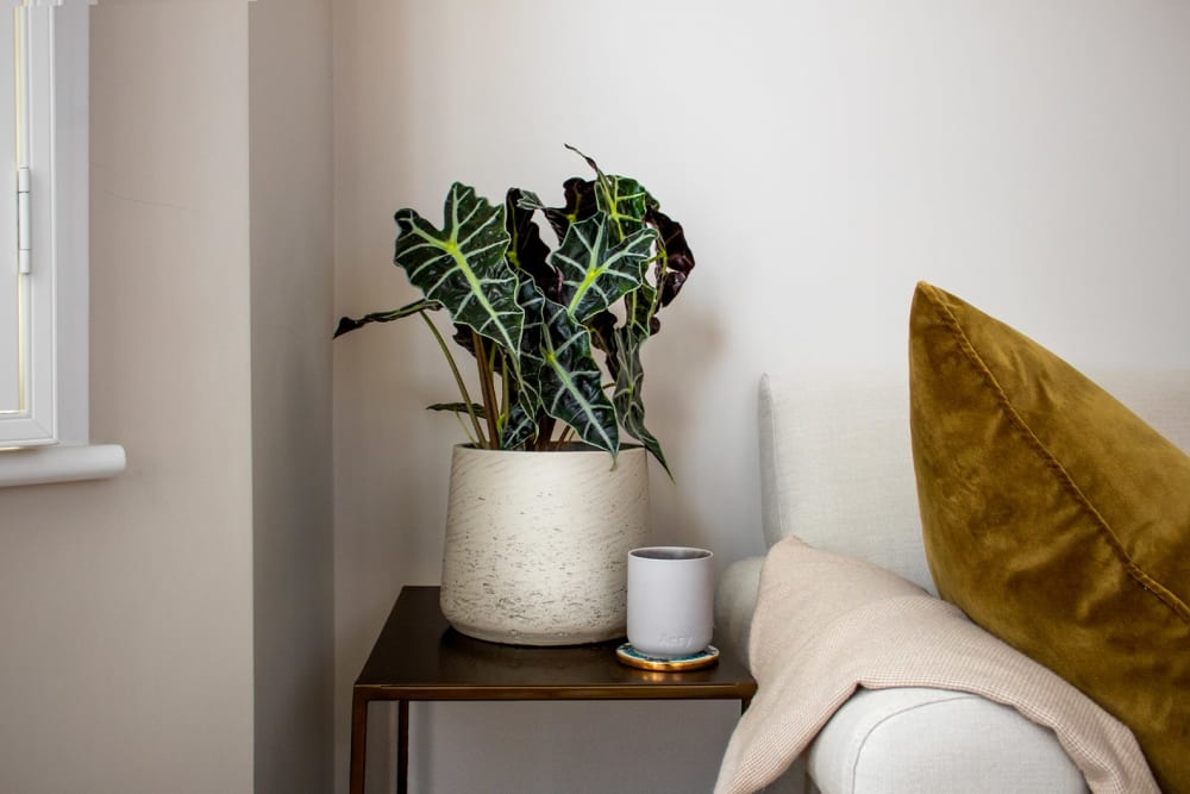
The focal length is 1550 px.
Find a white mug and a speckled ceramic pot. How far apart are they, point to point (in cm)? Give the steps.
White mug: pixel (670, 600), depth ≈ 157.3 cm
Speckled ceramic pot: pixel (542, 543), depth ≈ 161.1 cm
Offset across the image ≈ 14.2 cm
Depth offset = 161.1 − 157.3 = 3.8 cm
Distance = √(offset across the image² + depth offset²) = √(14.2² + 3.8²) = 14.7 cm
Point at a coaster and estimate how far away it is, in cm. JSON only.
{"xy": [666, 664], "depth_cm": 157.0}
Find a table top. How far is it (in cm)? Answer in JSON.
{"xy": [519, 669], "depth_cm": 156.0}
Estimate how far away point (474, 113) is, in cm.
198.2
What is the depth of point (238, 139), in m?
1.482
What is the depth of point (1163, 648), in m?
1.238
